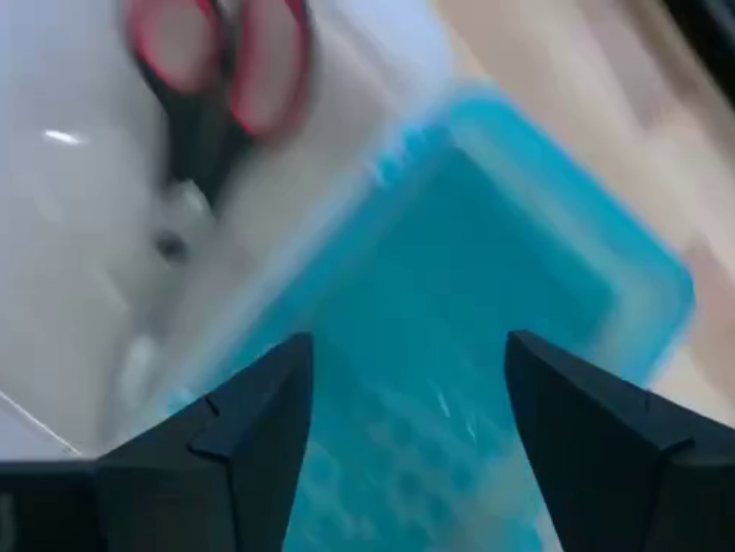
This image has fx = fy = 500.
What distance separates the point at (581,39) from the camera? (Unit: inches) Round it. 9 inches
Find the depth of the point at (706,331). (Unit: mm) 240 millimetres
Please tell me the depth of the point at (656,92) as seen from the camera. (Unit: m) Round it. 0.24 metres
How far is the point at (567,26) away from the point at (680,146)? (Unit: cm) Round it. 8 centimetres
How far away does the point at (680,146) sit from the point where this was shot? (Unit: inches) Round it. 9 inches
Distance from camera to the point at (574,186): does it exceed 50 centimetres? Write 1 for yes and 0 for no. 0
